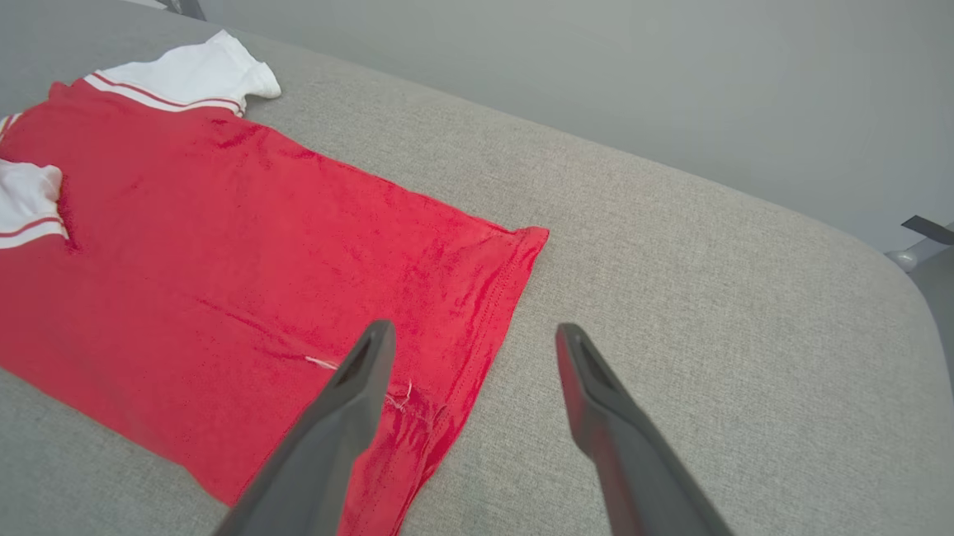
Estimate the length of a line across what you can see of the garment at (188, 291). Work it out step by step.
Real size ≈ 22.7 cm
Edge pixels: (106, 426), (285, 136)
Size in the image = √((285 − 106)² + (426 − 136)²) = 341 px
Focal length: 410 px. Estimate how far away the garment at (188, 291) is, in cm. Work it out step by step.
Depth = focal length × real size ÷ size in the image = 410 × 22.7 ÷ 341 = 27.3 cm
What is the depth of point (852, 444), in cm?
25.1
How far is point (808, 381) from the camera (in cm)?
26.8
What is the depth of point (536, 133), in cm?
37.5
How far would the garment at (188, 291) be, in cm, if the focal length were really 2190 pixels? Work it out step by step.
Depth = focal length × real size ÷ size in the image = 2190 × 22.7 ÷ 341 = 145.8 cm
